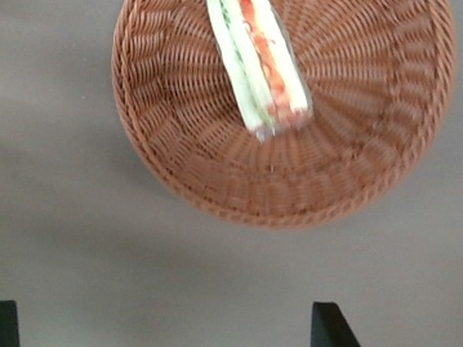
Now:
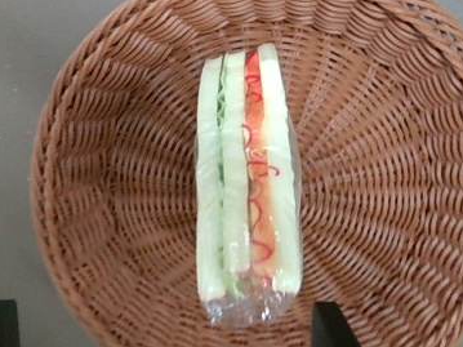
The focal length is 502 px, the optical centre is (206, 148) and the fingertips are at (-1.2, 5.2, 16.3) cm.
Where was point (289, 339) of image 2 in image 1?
[328, 171]
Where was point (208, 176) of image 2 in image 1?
[231, 59]
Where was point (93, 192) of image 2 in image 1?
[160, 110]
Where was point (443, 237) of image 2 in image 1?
[411, 60]
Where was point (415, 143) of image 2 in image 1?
out of view
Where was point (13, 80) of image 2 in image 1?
[81, 53]
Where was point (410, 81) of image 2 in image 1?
out of view
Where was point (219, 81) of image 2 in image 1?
[220, 1]
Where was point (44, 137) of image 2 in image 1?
[118, 77]
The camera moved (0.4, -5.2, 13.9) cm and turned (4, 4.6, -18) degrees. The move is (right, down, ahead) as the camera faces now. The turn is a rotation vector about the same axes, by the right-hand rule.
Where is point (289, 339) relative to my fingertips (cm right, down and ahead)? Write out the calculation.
Match in image 1: (328, 171)
Lens distortion: small
With the camera's turn undone = (328, 171) rotated by (-4, -4.6, 18) degrees = (269, 235)
Disparity in y = 235 - 339 = -104 px
Pixels from centre = 235 - 148 = 87 px
Depth = (focal length * move down - pixels from centre * move ahead) / disparity = (502 * (-5.2) - 87 * 13.9) / (-104) = (-2610.4 - 1209.3) / (-104) = -3819.7 / (-104) = 36.7 cm
Right of the camera = (x - centre x) * depth / focal length = (289 - 206) * 36.7 / 502 = 6.1 cm
Down from the camera = (y - centre y) * depth / focal length = (339 - 148) * 36.7 / 502 = 14.0 cm
Offset = (right, down, depth) - fingertips = (6.1, 14.0, 36.7) - (-1.2, 5.2, 16.3) = (7.3, 8.8, 20.4) cm
Between the fingers? no
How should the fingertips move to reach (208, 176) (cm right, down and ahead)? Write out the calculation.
Match in image 1: (231, 59)
Lens distortion: small
With the camera's turn undone = (231, 59) rotated by (-4, -4.6, 18) degrees = (212, 100)
Disparity in y = 100 - 176 = -76 px
Pixels from centre = 100 - 148 = -48 px
Depth = (focal length * move down - pixels from centre * move ahead) / disparity = (502 * (-5.2) - (-48) * 13.9) / (-76) = (-2610.4 - (-667.2)) / (-76) = -1943.2 / (-76) = 25.6 cm
Right of the camera = (x - centre x) * depth / focal length = (208 - 206) * 25.6 / 502 = 0.1 cm
Down from the camera = (y - centre y) * depth / focal length = (176 - 148) * 25.6 / 502 = 1.4 cm
Offset = (right, down, depth) - fingertips = (0.1, 1.4, 25.6) - (-1.2, 5.2, 16.3) = (1.3, -3.8, 9.3) cm
Between the fingers? no
